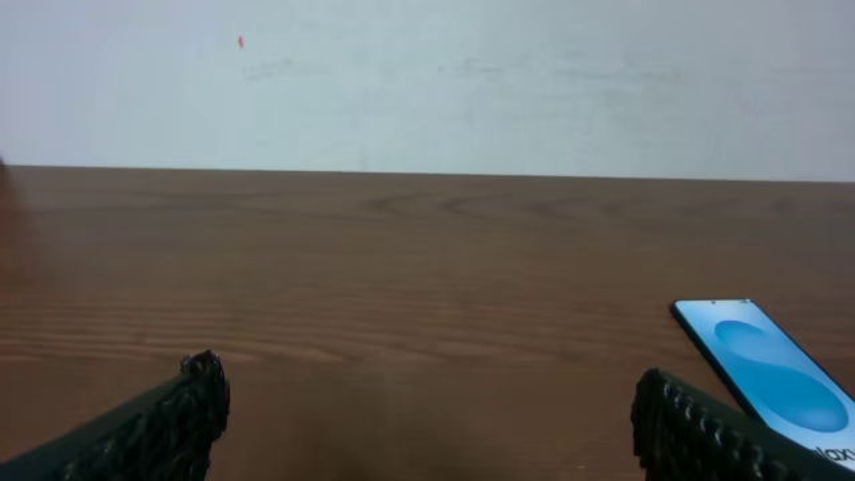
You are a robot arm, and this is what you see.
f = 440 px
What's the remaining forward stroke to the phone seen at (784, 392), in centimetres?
about 14.9 cm
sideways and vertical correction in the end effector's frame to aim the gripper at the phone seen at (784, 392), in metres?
right by 0.244 m, down by 0.151 m
